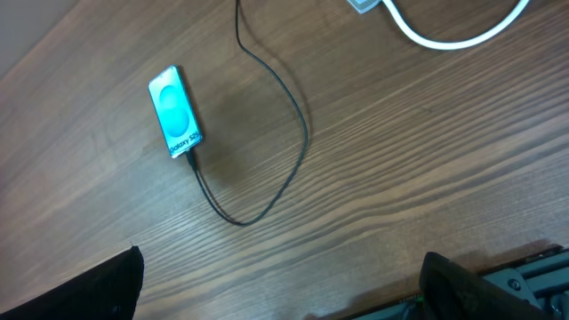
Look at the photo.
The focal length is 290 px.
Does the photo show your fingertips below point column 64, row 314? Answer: no
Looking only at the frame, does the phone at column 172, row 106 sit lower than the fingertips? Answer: no
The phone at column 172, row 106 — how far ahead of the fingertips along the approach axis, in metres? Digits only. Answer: 0.399
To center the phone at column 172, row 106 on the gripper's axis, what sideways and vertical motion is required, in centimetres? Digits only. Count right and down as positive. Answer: [-18.4, 4.8]
